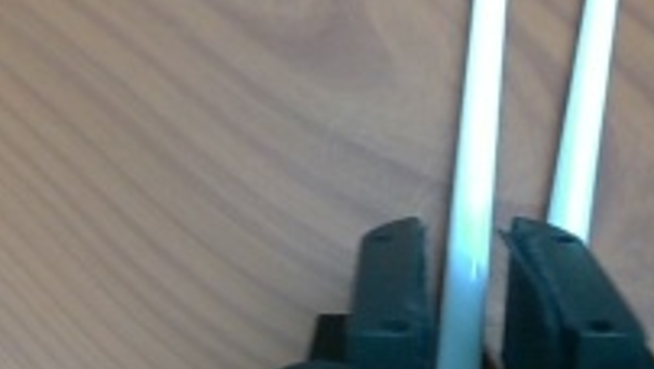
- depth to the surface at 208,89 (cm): 12.7
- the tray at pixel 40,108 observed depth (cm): 12.4
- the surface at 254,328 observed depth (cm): 11.0
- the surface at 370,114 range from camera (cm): 12.7
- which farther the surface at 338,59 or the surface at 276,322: surface at 338,59
